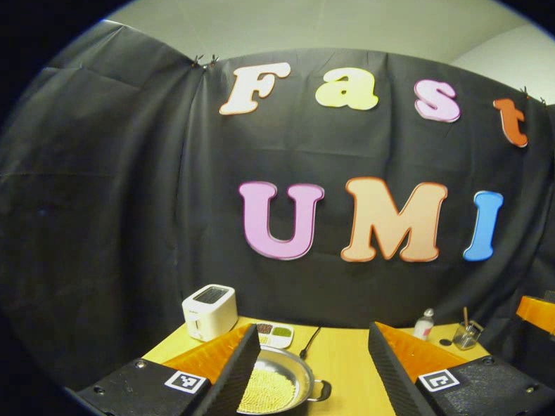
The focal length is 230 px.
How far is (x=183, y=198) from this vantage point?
0.872m

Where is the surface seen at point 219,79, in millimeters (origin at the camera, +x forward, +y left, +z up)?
(844, 290, 662)

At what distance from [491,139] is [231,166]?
3.240 ft

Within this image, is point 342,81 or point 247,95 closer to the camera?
point 342,81

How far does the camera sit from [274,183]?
0.758 meters

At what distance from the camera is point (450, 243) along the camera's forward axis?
58.5 cm

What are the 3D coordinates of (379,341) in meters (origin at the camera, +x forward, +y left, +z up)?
(0.101, -0.058, -0.090)

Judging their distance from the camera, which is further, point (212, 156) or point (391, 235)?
point (212, 156)

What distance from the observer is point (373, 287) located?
2.239 feet

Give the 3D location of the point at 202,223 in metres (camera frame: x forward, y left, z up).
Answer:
(0.863, 0.300, -0.063)

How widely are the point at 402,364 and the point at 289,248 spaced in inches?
27.30

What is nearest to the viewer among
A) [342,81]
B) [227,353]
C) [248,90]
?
[227,353]

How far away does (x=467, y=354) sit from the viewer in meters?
0.381

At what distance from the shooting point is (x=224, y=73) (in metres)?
0.831

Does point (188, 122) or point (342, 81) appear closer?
point (342, 81)

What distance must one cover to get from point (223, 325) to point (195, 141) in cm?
80.0

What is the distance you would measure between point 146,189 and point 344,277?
0.825 meters

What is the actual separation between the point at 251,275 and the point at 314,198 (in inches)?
15.88

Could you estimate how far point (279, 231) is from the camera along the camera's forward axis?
765 mm

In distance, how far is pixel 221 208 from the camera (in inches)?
32.78

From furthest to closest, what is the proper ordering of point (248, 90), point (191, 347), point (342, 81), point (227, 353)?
1. point (248, 90)
2. point (342, 81)
3. point (191, 347)
4. point (227, 353)

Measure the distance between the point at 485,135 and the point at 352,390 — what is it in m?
1.039

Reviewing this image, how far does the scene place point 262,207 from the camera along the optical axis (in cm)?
77.0
